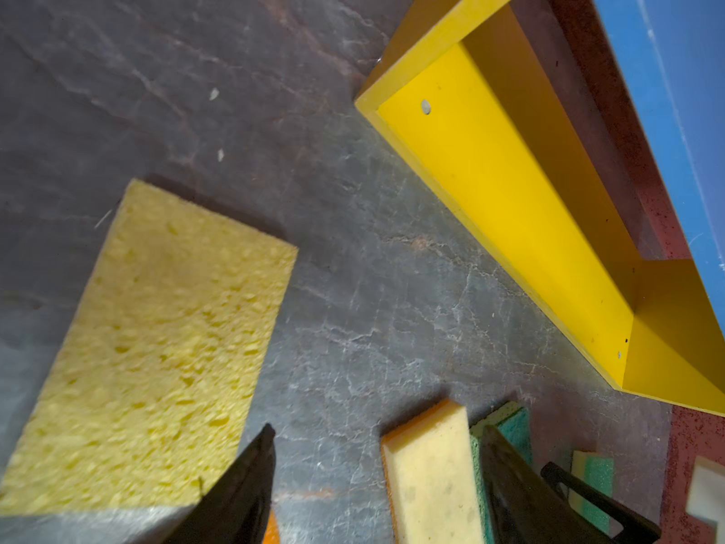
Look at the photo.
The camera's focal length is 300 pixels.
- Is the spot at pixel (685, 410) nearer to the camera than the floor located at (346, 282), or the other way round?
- the floor located at (346, 282)
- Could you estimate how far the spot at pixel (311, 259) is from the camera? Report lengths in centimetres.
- 18.8 centimetres
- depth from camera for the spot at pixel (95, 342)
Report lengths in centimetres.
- 12.5 centimetres
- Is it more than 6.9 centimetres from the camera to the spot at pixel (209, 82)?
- yes
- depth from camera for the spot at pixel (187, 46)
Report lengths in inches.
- 6.2 inches
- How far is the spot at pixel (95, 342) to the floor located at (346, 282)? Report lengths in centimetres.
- 12.2 centimetres
